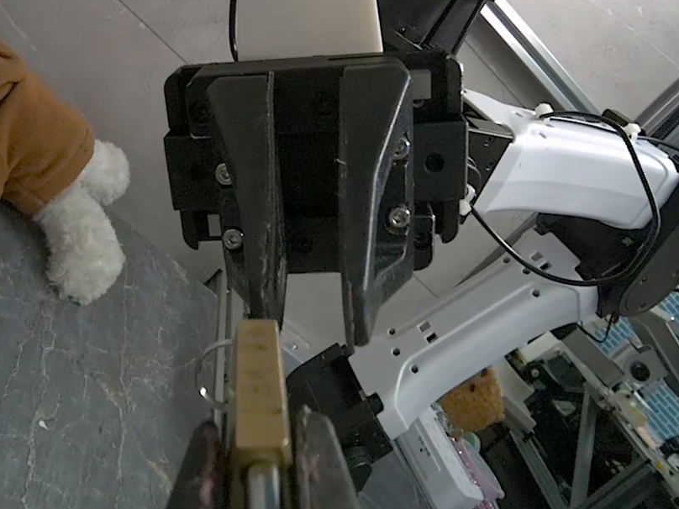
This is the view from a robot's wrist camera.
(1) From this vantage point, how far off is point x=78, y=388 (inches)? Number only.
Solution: 17.7
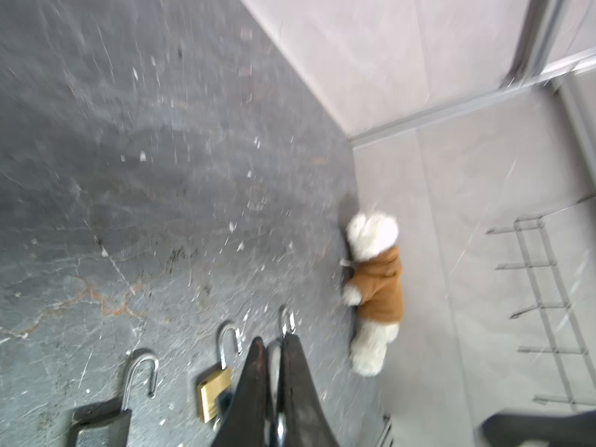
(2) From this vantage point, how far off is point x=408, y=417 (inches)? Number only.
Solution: 26.2
